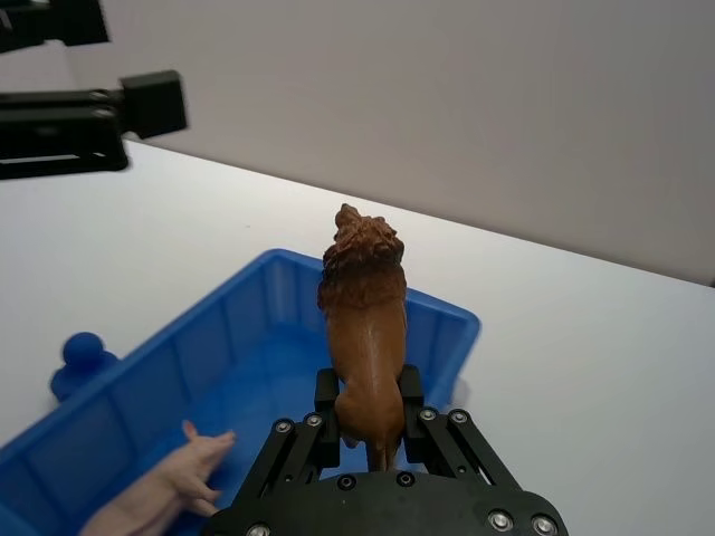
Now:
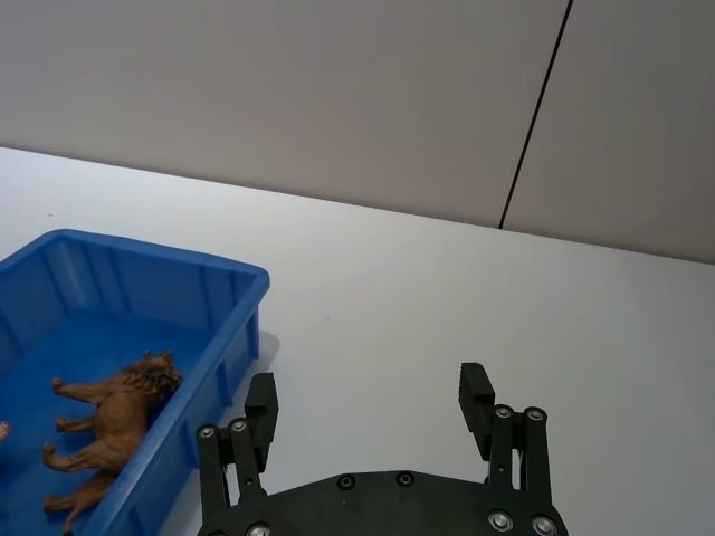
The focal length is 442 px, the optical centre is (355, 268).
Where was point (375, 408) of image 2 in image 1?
[582, 485]
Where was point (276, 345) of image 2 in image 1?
[468, 391]
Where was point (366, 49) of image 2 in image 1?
[580, 81]
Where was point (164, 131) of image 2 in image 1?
[349, 153]
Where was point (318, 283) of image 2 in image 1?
[505, 327]
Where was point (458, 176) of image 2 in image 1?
[667, 224]
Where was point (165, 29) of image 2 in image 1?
[369, 59]
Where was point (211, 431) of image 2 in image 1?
on the gripper
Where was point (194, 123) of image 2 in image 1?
[380, 148]
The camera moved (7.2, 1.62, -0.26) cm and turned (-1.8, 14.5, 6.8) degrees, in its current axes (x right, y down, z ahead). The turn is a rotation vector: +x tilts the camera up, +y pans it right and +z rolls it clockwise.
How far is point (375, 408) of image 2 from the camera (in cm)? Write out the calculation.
Same point in image 1: (582, 485)
Lens distortion: small
Without the rotation = (582, 485) rotated by (1.8, -14.5, -6.8) degrees = (473, 430)
Disparity in x = 473 − 375 = 98 px
Pixels from centre = 473 − 355 = 118 px
Depth = (focal length × move right − pixels from centre × move ahead) / disparity = (442 × 7.2 − 118 × (-0.26)) / 98 = (3182.4 − (-30.68)) / 98 = 3213.08 / 98 = 32.8 cm
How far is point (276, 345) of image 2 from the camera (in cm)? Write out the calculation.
Same point in image 1: (468, 391)
Lens distortion: small
Without the rotation = (468, 391) rotated by (1.8, -14.5, -6.8) degrees = (366, 365)
Disparity in x = 366 − 276 = 90 px
Pixels from centre = 366 − 355 = 11 px
Depth = (focal length × move right − pixels from centre × move ahead) / disparity = (442 × 7.2 − 11 × (-0.26)) / 90 = (3182.4 − (-2.86)) / 90 = 3185.26 / 90 = 35.4 cm
